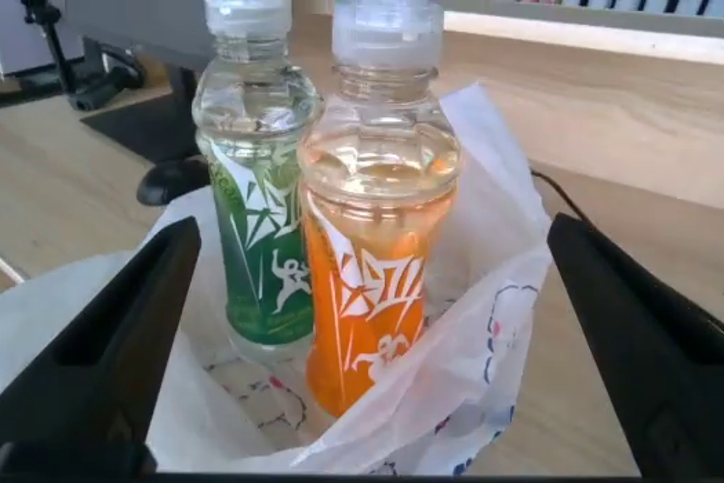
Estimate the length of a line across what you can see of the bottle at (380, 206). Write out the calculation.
Real span ≈ 5.7 cm
Endpoints: (304, 209), (450, 204)
Apparent span = sqrt((450 - 304)^2 + (209 - 204)^2) = 146 px
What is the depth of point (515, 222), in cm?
29.7
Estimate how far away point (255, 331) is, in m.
0.28
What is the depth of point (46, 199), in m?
0.48
